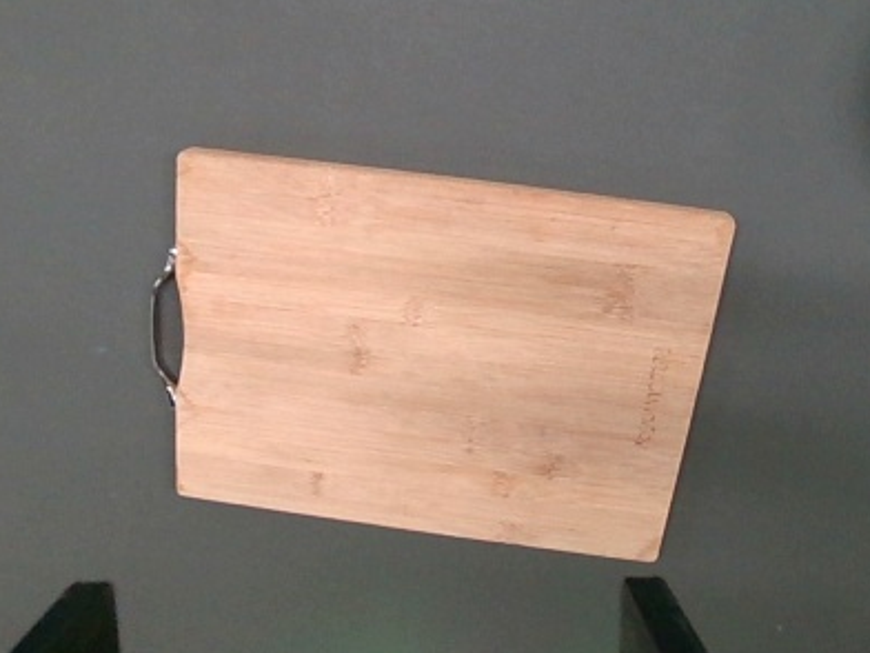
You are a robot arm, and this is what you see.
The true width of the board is 12.9 inches.
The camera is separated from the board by 21.2 inches.
